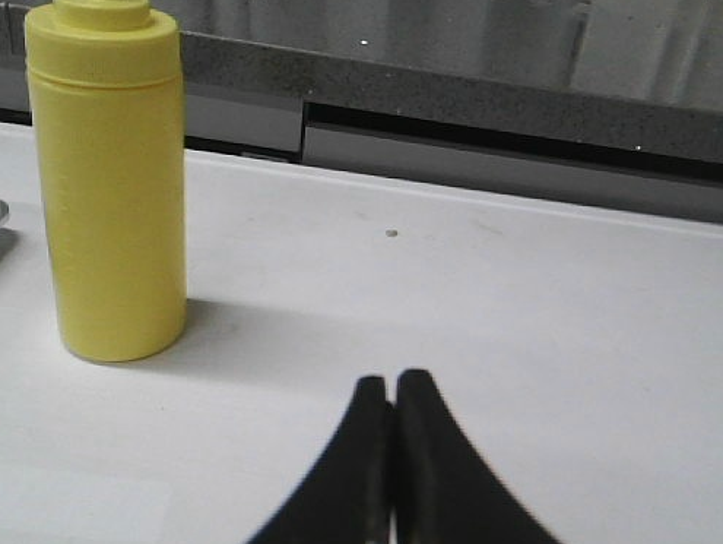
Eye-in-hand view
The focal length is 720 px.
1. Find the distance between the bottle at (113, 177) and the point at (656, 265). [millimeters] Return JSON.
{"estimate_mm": 378}
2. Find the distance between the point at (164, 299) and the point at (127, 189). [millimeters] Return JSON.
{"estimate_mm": 68}
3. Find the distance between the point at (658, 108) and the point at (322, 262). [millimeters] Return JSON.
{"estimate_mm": 279}
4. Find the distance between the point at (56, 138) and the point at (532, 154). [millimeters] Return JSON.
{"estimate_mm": 387}
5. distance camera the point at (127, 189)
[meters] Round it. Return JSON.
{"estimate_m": 0.32}
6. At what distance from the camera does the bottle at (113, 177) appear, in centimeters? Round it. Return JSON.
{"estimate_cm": 31}
